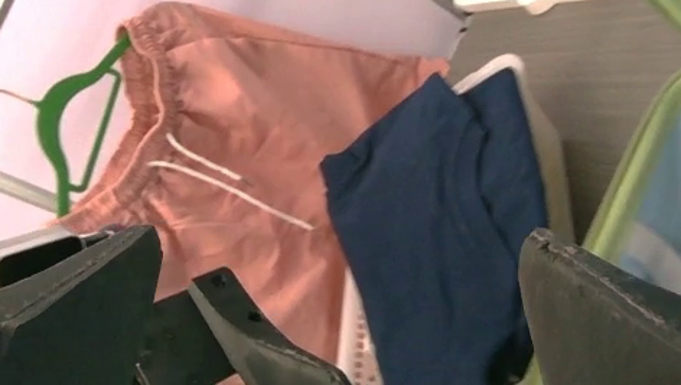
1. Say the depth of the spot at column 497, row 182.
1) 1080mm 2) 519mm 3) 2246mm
2) 519mm
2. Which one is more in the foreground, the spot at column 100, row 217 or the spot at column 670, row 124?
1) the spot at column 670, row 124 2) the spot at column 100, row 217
1) the spot at column 670, row 124
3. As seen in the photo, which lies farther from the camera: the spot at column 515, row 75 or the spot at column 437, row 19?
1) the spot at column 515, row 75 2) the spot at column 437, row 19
2) the spot at column 437, row 19
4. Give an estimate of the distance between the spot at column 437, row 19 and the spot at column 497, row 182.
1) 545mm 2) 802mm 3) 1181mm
1) 545mm
